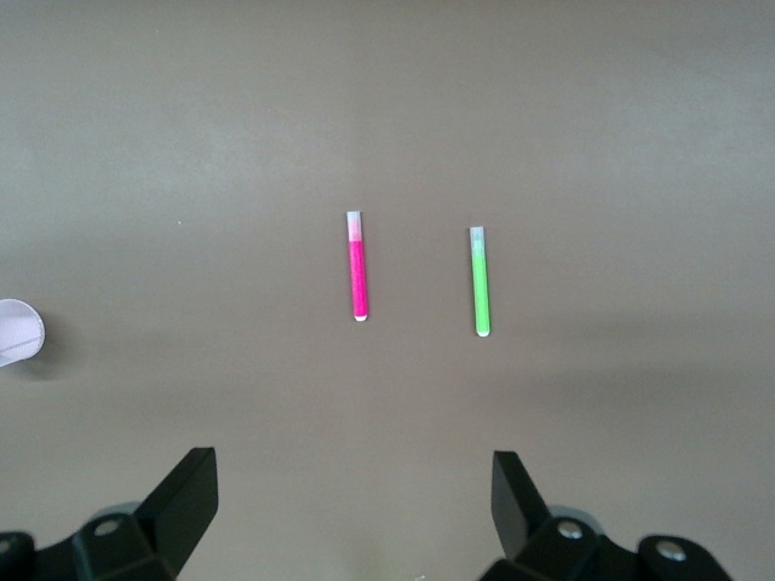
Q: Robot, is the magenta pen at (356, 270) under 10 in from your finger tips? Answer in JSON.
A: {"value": false}
